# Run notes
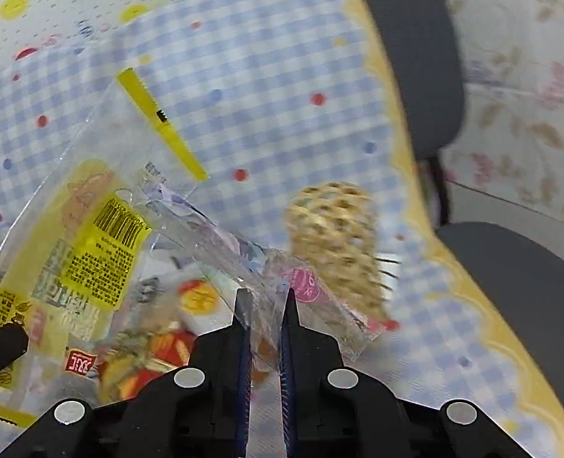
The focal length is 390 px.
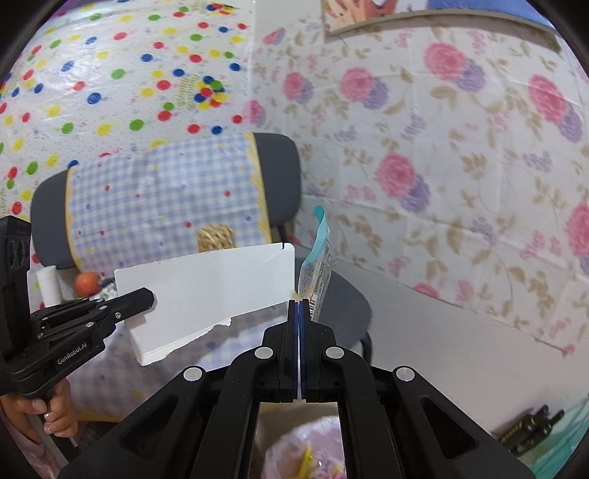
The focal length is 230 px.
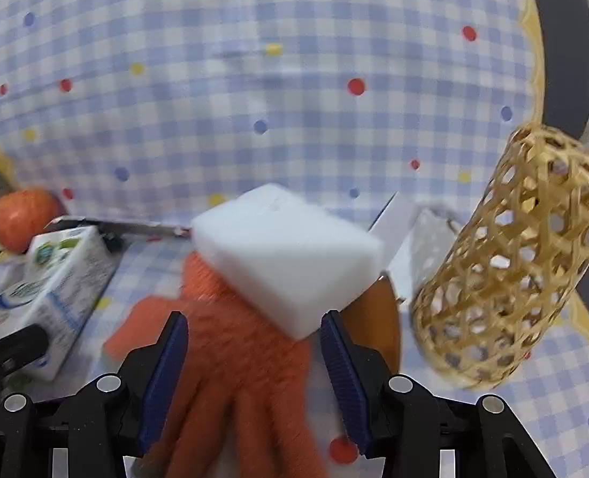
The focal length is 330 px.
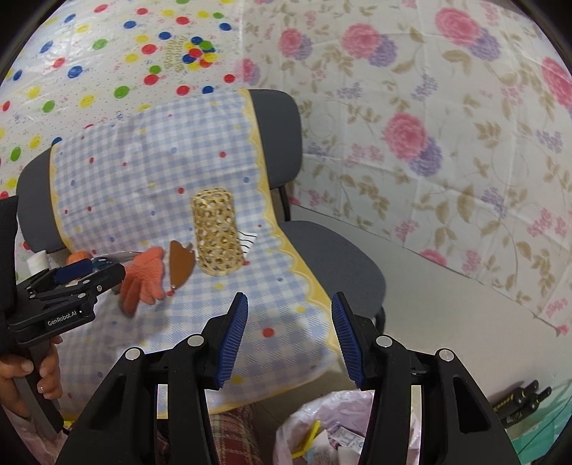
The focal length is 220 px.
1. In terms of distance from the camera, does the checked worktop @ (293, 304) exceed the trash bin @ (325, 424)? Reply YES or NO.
NO.
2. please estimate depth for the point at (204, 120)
Roughly 437 millimetres.
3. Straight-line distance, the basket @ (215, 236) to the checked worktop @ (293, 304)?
Roughly 159 millimetres.
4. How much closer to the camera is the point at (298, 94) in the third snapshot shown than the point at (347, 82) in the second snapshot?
235 millimetres.
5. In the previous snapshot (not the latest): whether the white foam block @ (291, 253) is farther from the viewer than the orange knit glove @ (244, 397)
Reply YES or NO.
YES.
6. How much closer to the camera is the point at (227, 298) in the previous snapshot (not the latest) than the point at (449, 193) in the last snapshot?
192 millimetres.
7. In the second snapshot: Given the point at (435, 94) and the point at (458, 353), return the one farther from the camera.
The point at (458, 353).
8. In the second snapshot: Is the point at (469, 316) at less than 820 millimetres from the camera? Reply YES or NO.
YES.
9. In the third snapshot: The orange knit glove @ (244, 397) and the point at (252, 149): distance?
Roughly 203 millimetres.
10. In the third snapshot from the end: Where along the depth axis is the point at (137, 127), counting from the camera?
Roughly 539 millimetres.
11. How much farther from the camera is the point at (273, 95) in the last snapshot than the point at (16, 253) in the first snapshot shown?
301 millimetres.
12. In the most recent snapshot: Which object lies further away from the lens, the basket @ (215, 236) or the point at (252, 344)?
The basket @ (215, 236).
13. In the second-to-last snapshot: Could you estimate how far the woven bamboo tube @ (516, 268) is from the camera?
Roughly 121 millimetres.
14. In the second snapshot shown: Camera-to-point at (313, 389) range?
Roughly 64 millimetres.
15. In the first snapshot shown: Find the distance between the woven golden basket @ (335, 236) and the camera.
Roughly 272 millimetres.
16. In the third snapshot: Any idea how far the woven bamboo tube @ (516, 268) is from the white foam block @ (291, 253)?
Roughly 112 millimetres.
